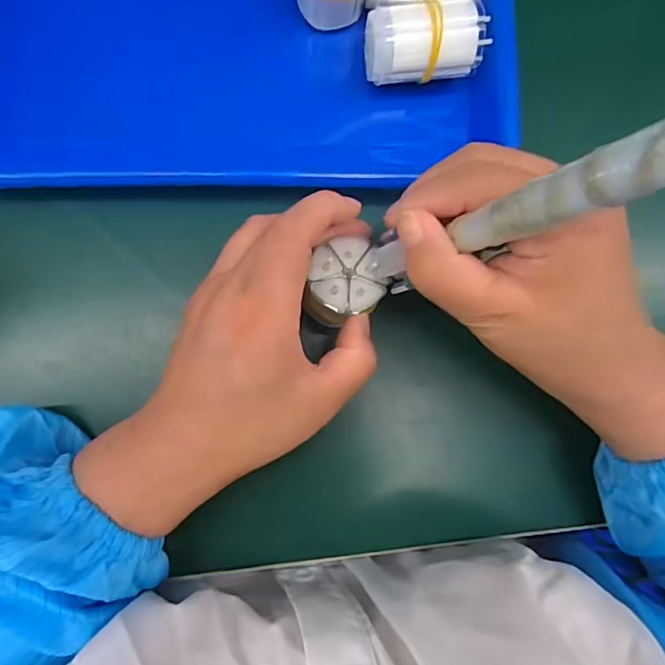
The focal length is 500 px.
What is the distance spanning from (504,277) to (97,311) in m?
0.219

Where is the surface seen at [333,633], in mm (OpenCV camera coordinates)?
(-1, 119, 203)

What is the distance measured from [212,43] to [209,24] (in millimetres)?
12

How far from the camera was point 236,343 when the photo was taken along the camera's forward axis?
0.204 meters

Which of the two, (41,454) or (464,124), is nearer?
(41,454)

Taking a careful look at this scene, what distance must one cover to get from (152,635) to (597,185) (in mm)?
216

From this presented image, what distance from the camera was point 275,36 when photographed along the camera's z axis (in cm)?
32.3

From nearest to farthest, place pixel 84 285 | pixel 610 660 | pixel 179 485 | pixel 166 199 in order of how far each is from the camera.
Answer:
pixel 610 660 → pixel 179 485 → pixel 84 285 → pixel 166 199

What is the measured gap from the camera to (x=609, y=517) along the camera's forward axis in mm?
289

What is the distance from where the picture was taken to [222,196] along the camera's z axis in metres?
0.325

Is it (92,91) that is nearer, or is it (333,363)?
(333,363)

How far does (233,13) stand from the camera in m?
0.314

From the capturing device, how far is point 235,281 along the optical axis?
0.698ft

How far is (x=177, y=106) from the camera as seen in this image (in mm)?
314

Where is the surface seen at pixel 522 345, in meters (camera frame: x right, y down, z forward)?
(0.076, 0.005, 0.215)

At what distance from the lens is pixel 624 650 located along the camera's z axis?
0.192 metres

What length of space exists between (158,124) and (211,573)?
28.0 centimetres

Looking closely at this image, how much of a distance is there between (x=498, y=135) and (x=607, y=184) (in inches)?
6.47

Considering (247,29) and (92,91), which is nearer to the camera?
(92,91)

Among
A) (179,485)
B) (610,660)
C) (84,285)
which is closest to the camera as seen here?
(610,660)

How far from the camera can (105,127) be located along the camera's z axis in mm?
295

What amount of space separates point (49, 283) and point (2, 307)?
0.101 feet

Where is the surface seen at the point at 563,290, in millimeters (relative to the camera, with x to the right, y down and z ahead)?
(84, -16, 196)
